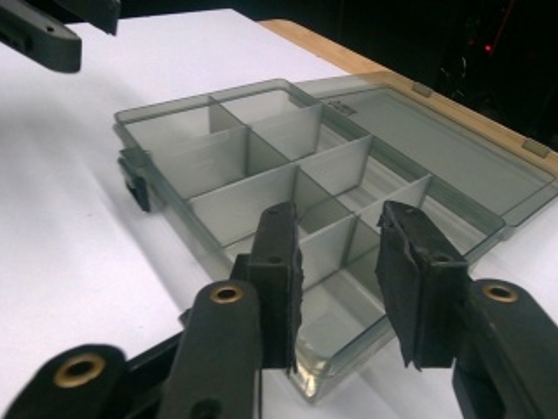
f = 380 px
Query: what's the real distance pixel (49, 245) to pixel (508, 166)
Tell me briefly.
Result: ~32.6 centimetres
Query: Can you tell how far pixel (508, 166) is from the camera? Tell me briefly.
Result: 29.6 centimetres, roughly.
Query: how far behind pixel (2, 189), depth-wise, is pixel (494, 72)? Answer in a sentence.
Result: The gap is 147.2 centimetres.
Query: how far away is pixel (525, 281) from the camera in this shot
Answer in a sentence.
Result: The depth is 21.3 centimetres.
Query: Of the two, pixel (379, 100) and pixel (49, 245), which one is farther back? Tell me briefly.
Result: Pixel (379, 100), I'd say.
